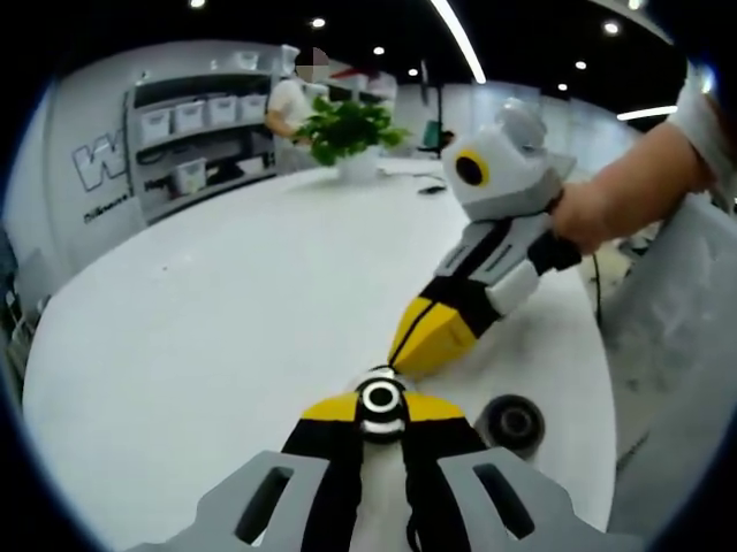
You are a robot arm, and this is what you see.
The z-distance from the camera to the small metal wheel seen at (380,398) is 122 millimeters.
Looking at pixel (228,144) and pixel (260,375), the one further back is pixel (228,144).
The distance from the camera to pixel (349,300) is 228 millimeters.
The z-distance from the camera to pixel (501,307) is 121 millimeters.
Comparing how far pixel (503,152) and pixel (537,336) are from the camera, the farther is pixel (537,336).
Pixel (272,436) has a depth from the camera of 115 millimeters.
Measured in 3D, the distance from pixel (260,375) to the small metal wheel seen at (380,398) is 91 millimeters.
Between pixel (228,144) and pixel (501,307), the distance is 2927 millimeters.
